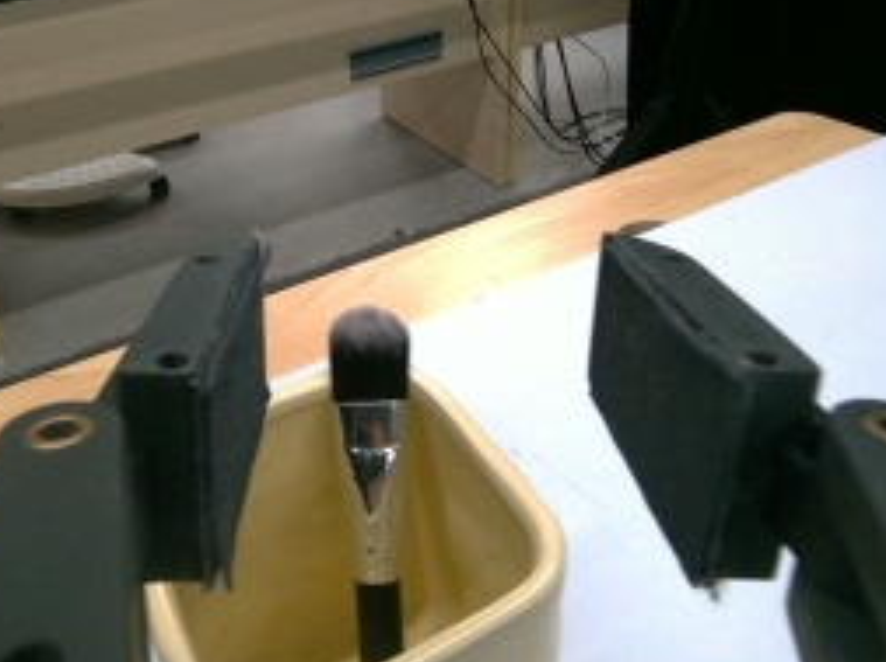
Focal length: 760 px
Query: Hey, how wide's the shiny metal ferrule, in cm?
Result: 1.4cm
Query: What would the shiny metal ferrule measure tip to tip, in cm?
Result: 4.7cm
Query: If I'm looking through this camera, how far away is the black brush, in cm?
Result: 19.3cm
